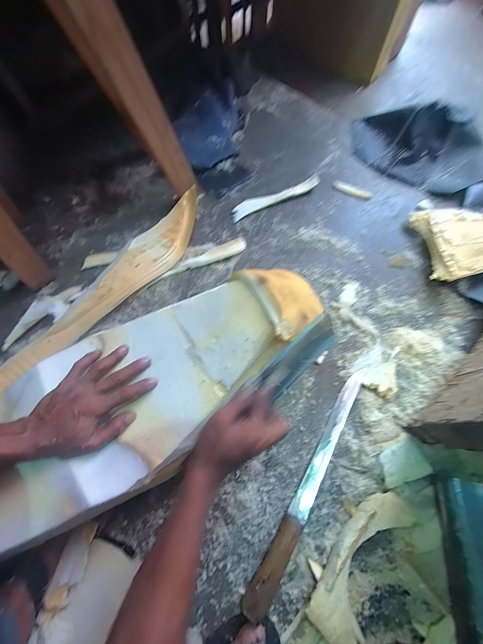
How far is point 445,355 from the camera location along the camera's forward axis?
0.510m

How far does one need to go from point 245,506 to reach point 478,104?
1430mm

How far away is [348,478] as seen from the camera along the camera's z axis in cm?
45.4

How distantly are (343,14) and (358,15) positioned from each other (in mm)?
48

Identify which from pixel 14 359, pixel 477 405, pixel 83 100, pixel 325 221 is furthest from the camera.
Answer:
pixel 83 100

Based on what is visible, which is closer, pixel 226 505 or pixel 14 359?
pixel 226 505

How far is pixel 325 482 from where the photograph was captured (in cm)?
45.3

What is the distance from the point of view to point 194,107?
72.0 centimetres

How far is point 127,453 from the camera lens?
1.231ft

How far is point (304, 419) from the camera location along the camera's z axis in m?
0.490

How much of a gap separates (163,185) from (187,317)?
455 millimetres

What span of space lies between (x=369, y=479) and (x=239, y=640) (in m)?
0.299

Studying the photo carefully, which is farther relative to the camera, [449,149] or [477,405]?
[449,149]

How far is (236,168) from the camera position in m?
0.697

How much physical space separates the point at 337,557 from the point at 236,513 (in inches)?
6.50

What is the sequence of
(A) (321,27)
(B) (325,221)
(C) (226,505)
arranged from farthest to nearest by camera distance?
(A) (321,27) → (B) (325,221) → (C) (226,505)

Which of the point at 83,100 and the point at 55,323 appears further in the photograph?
the point at 83,100

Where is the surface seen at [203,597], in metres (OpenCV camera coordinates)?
(-0.059, 0.433, 0.409)

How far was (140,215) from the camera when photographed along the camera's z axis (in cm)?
65.3

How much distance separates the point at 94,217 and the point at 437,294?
815mm

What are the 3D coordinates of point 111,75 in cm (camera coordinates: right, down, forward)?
(-19.5, -37.0, 39.0)

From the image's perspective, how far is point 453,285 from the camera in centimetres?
54.3

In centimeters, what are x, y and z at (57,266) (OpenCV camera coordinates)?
(-43.3, -13.0, 61.3)
